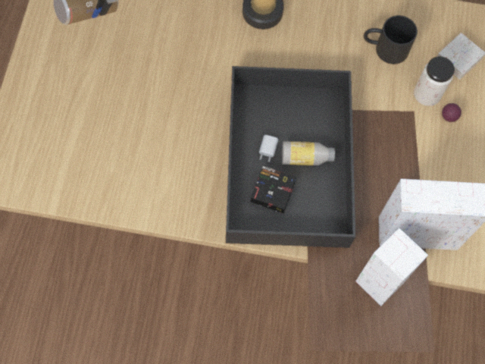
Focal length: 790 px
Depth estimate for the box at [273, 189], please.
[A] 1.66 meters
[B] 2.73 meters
[A] 1.66 meters

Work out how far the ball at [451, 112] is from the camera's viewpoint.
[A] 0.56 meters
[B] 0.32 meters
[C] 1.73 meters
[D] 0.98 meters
[C] 1.73 meters

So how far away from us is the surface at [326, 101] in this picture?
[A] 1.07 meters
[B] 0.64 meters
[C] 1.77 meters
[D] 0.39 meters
[C] 1.77 meters

